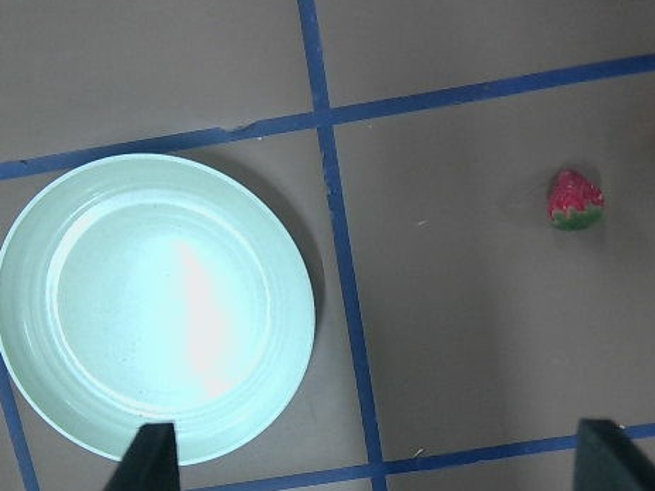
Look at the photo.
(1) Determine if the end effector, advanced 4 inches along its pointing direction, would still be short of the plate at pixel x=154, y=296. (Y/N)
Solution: Y.
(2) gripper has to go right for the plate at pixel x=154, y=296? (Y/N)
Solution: N.
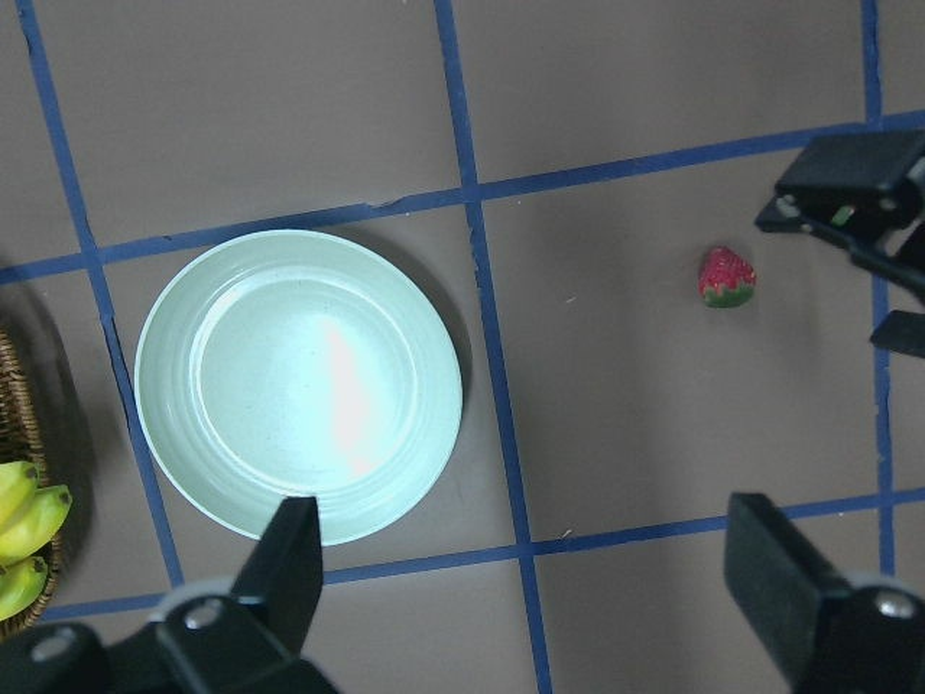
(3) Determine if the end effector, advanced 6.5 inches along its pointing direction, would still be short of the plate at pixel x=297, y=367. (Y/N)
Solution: Y.
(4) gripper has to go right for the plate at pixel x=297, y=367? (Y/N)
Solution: N.
